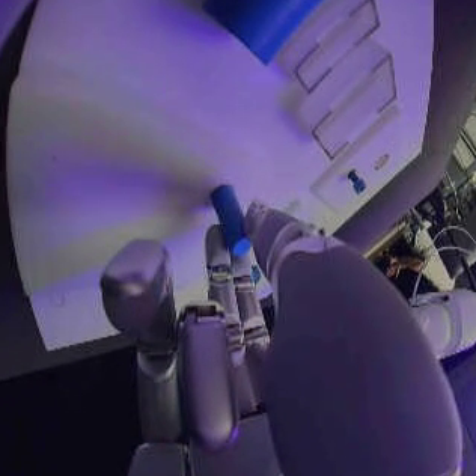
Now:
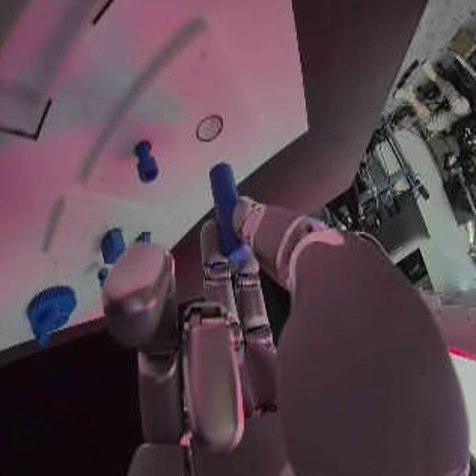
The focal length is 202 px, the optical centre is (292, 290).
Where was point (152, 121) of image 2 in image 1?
[359, 158]
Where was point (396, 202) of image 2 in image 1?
[475, 194]
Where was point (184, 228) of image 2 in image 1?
[335, 228]
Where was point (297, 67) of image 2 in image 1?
[422, 120]
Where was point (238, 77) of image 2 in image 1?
[397, 132]
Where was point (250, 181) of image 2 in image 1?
[377, 195]
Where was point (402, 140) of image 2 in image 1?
[473, 130]
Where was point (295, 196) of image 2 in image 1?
[400, 201]
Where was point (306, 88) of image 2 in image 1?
[423, 129]
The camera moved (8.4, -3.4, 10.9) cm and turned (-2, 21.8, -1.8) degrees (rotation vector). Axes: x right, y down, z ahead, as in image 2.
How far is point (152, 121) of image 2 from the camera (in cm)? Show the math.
Same point in image 1: (359, 158)
Lens distortion: too large to triangulate
Estimated depth ≈ 8.9 cm
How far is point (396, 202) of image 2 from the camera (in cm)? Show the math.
Same point in image 1: (475, 194)
Lens distortion: too large to triangulate
Estimated depth ≈ 131.0 cm
